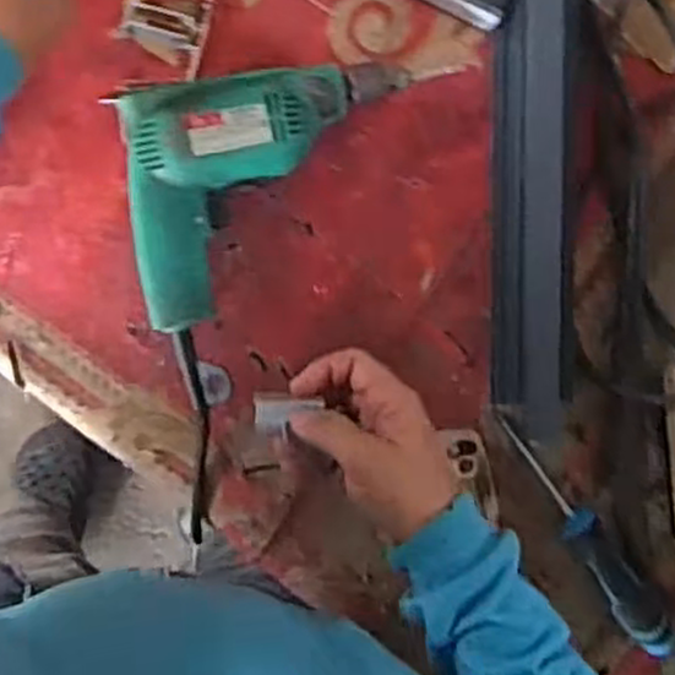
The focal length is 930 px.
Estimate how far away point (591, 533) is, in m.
0.639
